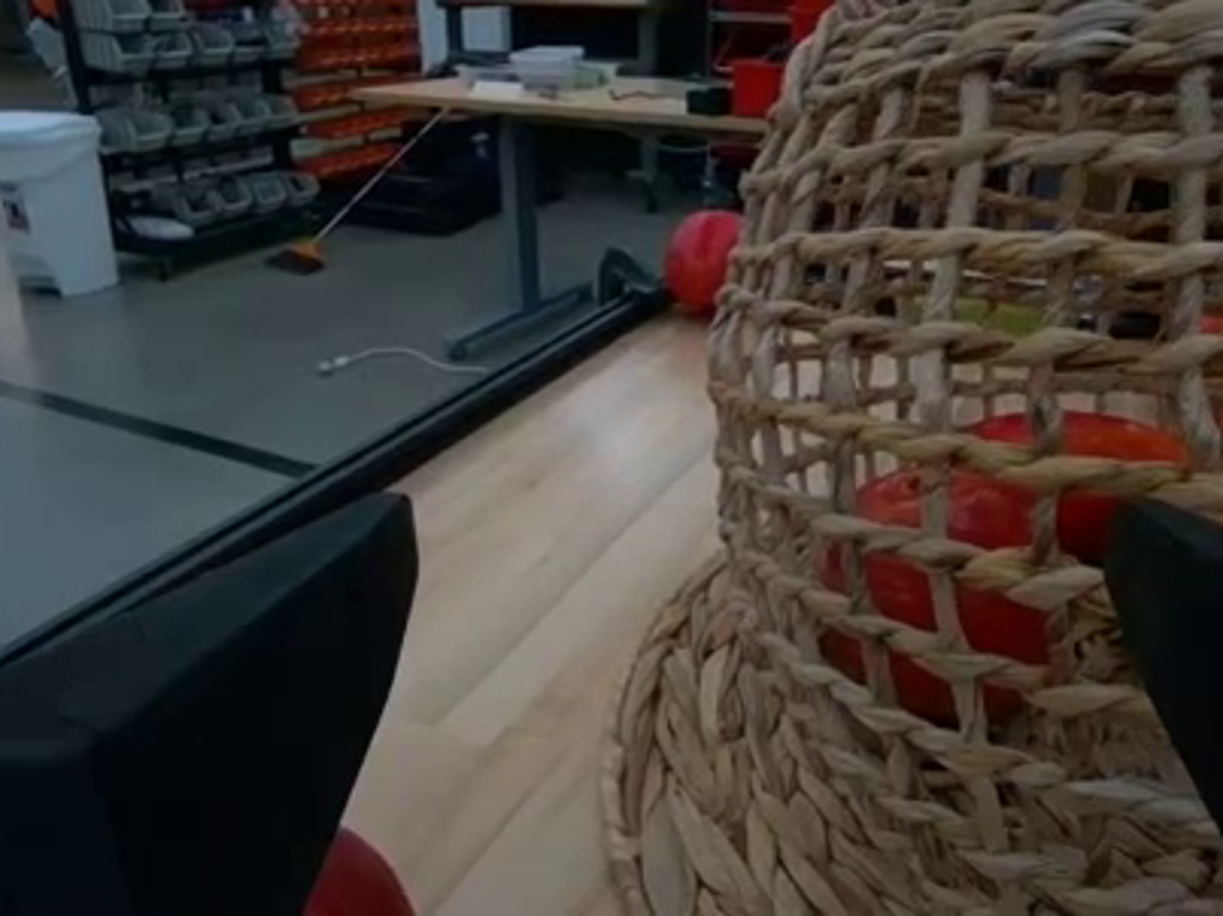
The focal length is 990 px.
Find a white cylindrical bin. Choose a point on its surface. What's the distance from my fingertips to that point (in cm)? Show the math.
Where the fingertips would meet: at (785, 549), depth: about 11.0 cm
White cylindrical bin: at (34, 147), depth: about 286.6 cm
Forward = object depth - fingertip depth = 286.6 - 11.0 = 275.6 cm
Right of the fingertips: about -195.2 cm
Down from the fingertips: about -69.8 cm
Straight-line distance = sqrt(forward^2 + right^2 + down^2) = sqrt(275.6^2 + (-195.2)^2 + (-69.8)^2) = 344.9 cm
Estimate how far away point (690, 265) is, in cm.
66.8
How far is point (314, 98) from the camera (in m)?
3.736
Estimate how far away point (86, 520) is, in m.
1.947
